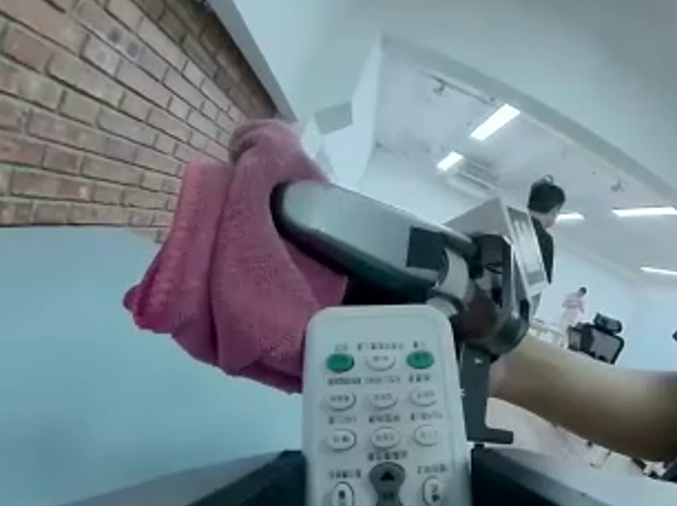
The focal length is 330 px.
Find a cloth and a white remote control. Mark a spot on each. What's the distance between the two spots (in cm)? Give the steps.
Cloth: at (235, 257), depth ≈ 9.9 cm
White remote control: at (383, 496), depth ≈ 9.5 cm
Offset in the image plane ≈ 8.8 cm
Depth offset = 9.9 − 9.5 = 0.4 cm
Straight-line distance = √(offset in the image plane² + depth offset²) = √(8.8² + 0.4²) = 8.8 cm
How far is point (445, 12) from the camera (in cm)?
164.4
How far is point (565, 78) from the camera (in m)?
1.728
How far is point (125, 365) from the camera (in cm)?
29.5
